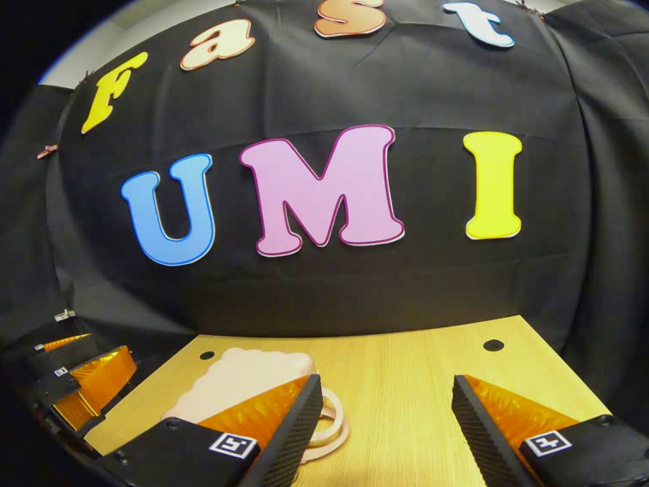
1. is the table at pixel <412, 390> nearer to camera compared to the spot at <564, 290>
yes
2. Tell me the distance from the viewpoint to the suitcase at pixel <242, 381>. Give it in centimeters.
It's roughly 41.3 cm from the lens.
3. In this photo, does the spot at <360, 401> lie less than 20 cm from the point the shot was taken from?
no
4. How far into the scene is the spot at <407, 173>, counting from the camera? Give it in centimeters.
Estimated at 56.0 cm.
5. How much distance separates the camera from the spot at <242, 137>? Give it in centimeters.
The spot at <242, 137> sits about 57.1 cm away.
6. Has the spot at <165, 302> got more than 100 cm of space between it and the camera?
no
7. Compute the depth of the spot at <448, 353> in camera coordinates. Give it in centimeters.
It's about 58.2 cm away.
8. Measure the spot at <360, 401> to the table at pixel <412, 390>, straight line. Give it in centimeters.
The distance is about 11.8 cm.
